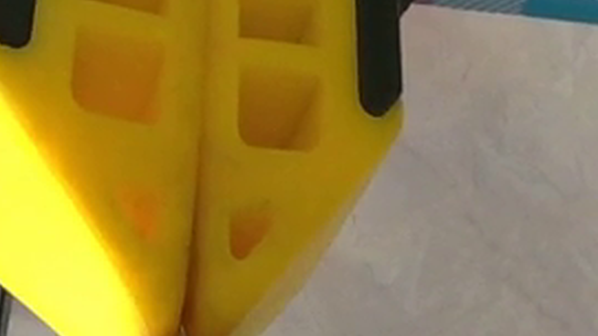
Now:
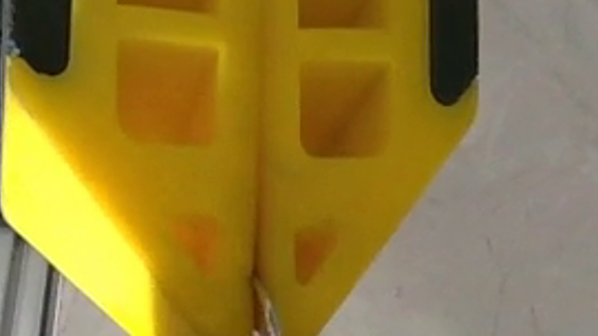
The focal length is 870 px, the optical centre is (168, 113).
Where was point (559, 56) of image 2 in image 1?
[469, 199]
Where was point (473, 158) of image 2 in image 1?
[395, 295]
